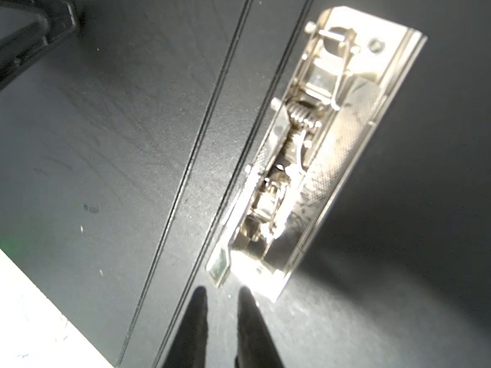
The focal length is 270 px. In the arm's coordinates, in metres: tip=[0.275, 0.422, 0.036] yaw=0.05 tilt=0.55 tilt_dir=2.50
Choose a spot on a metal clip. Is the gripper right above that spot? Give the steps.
Metal clip: at (323, 144)
Spot straight below the gripper: (242, 269)
Offset right in the image ≈ 0.031 m
Offset up in the image ≈ 0.051 m
Image right, in the arm's axes = (cos(yaw), sin(yaw)) = (cos(0.05), sin(0.05)) = (0.999, 0.050)
Image up, in the arm's axes = (-sin(yaw), cos(yaw)) = (-0.050, 0.999)
Move = offset right · image right + offset up · image up = 0.031 · (0.999, 0.050) + 0.051 · (-0.050, 0.999) = (0.028, 0.052) m
Target = tip + move = (0.275, 0.422) + (0.028, 0.052) = (0.303, 0.474) m
Distance to move = √(0.028² + 0.052²) = 0.059 m
Lined up (within 0.02 m)? 0.059 ≥ 0.02, so no
